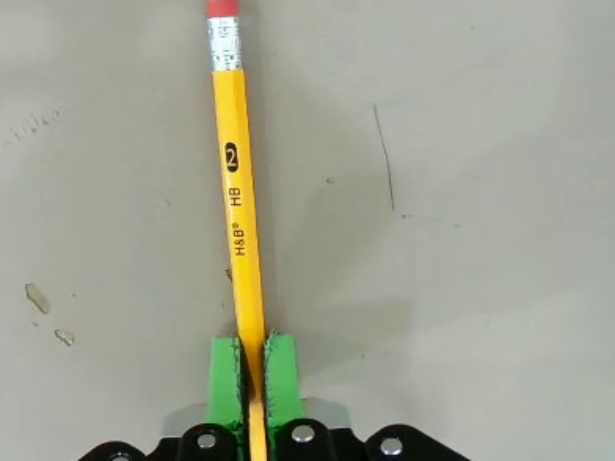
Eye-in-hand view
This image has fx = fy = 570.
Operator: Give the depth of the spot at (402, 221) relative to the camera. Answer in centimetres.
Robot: 15.2cm.
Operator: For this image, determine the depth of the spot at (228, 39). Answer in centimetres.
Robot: Depth: 12.4cm.
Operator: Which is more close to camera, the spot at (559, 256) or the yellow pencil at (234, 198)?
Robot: The yellow pencil at (234, 198) is closest.
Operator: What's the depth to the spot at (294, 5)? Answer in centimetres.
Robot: The spot at (294, 5) sits about 12.7cm away.
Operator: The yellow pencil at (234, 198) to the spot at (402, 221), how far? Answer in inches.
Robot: That's roughly 1.8in.
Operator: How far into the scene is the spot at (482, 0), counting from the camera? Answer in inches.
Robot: It's 5.2in away.
